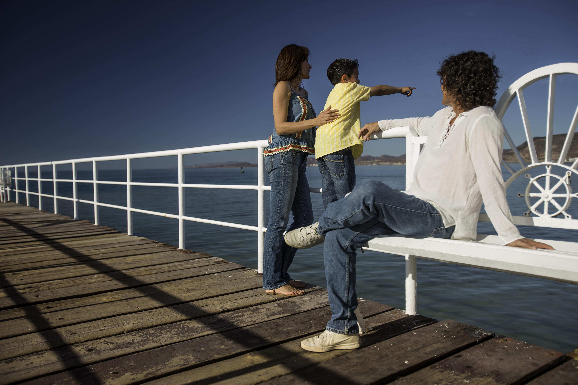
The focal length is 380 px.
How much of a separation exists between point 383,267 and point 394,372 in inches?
175

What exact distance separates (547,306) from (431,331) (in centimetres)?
358

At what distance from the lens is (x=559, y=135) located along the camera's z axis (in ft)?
4.66

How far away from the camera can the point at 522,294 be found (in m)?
4.55

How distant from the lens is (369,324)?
63.6 inches

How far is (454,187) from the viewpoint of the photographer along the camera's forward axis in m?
1.26

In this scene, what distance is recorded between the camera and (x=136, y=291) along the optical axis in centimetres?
215

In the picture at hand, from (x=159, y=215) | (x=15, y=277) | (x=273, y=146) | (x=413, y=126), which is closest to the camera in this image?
(x=413, y=126)

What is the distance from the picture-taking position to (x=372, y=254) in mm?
6324

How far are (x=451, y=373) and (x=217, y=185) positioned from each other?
2.01 meters

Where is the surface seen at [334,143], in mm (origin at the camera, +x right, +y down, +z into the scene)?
(209, -224, 1724)

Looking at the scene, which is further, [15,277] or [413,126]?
[15,277]

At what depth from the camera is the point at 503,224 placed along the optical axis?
114 centimetres

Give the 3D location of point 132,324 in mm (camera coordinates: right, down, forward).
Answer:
(-683, 580, 1655)

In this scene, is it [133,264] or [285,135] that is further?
[133,264]

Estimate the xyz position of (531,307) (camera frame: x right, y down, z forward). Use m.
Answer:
(2.66, 1.26, 4.15)

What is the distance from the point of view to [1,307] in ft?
6.18

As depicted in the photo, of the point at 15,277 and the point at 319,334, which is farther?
the point at 15,277

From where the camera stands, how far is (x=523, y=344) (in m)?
1.39

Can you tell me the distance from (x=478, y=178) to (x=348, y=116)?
715mm

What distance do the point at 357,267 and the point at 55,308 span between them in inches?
164

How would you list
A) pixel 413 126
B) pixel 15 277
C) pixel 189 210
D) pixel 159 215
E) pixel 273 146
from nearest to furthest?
pixel 413 126
pixel 273 146
pixel 15 277
pixel 159 215
pixel 189 210

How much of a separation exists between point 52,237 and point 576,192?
4.50 meters
